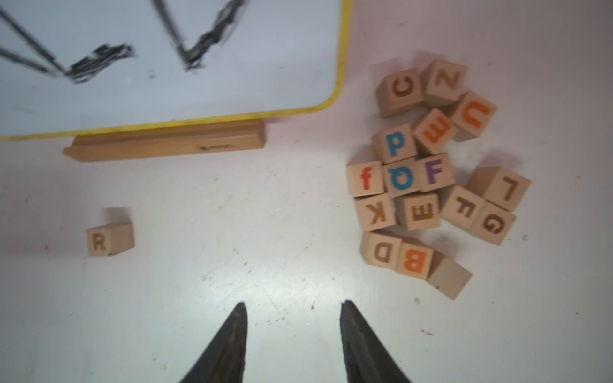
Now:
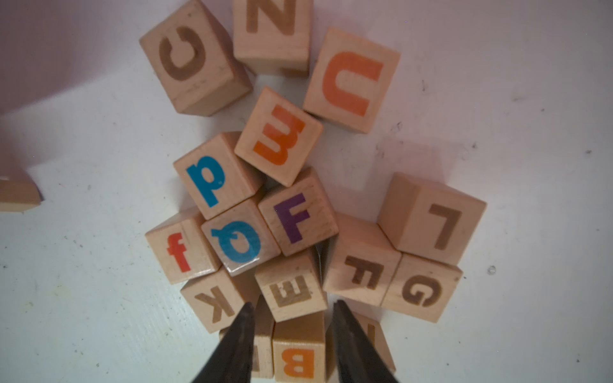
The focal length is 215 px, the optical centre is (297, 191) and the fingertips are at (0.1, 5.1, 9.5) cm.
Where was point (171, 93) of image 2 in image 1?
[390, 101]
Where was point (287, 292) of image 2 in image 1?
[420, 212]
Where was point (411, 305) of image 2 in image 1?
[487, 232]
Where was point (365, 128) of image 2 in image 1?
[477, 134]
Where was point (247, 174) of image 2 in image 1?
[415, 145]
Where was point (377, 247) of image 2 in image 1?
[474, 194]
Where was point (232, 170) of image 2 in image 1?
[409, 141]
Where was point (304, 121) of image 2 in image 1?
[450, 126]
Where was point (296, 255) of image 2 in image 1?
[428, 193]
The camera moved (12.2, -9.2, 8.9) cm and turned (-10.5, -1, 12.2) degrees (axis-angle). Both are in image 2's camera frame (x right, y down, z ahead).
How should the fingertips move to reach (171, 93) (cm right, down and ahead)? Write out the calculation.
In image 1: (390, 101)
Lens distortion: small
Corrected for the turn = (390, 101) rotated by (10.5, 1, -12.2) degrees = (377, 28)
Shift in x = 377 - 171 = 206 px
Pixels from centre = 377 - 297 = 80 px
Depth = (focal length × move right - pixels from centre × move ahead) / shift = (215 × 12.2 - 80 × 8.9) / 206 = (2623 - 712) / 206 = 1911 / 206 = 9.3 cm
Right of the camera ≈ -5.5 cm
Down from the camera ≈ -4.0 cm
From the fingertips = (right, down, depth) - fingertips = (-5.5, -4.0, 9.3) - (0.1, 5.1, 9.5) = (-5.6, -9.1, -0.2) cm
Between the fingers? no
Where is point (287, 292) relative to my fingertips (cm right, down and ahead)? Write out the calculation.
In image 1: (420, 212)
Lens distortion: small
Corrected for the turn = (420, 212) rotated by (10.5, 1, -12.2) degrees = (424, 145)
Shift in y = 145 - 292 = -147 px
Pixels from centre = 145 - 191 = -46 px
Depth = (focal length × move down - pixels from centre × move ahead) / shift = (215 × (-9.2) - (-46) × 8.9) / (-147) = (-1978 - (-409.4)) / (-147) = -1568.6 / (-147) = 10.7 cm
Right of the camera ≈ -0.5 cm
Down from the camera ≈ 4.7 cm
From the fingertips = (right, down, depth) - fingertips = (-0.5, 4.7, 10.7) - (0.1, 5.1, 9.5) = (-0.6, -0.4, 1.2) cm
Between the fingers? maybe
